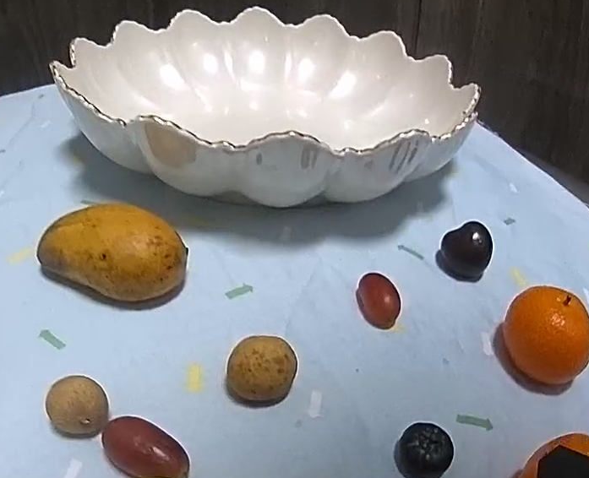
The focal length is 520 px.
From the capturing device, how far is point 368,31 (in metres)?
0.58

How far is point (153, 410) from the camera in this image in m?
0.18

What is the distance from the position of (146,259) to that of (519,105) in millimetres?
475

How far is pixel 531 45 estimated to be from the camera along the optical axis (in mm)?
487

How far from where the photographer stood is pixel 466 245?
0.26 meters

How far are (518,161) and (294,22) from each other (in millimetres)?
345

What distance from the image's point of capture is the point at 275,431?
0.18 metres

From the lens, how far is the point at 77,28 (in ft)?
1.95

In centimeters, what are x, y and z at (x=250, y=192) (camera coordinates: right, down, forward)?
(-2.1, -2.4, 26.2)

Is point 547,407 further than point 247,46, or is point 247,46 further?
point 247,46

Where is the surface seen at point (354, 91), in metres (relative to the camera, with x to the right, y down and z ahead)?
(0.056, -0.125, 0.429)

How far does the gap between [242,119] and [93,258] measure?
21.2 centimetres

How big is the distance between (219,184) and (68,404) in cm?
13.8

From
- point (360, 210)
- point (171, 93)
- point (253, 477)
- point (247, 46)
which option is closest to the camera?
point (253, 477)

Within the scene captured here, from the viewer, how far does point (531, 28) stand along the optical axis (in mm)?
476

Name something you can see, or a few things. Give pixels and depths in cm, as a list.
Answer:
- mango (113, 263): 21.1 cm
- empty white scalloped bowl (264, 116): 40.2 cm

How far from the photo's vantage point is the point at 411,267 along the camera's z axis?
27.4 centimetres

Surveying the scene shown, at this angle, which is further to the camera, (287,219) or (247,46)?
(247,46)
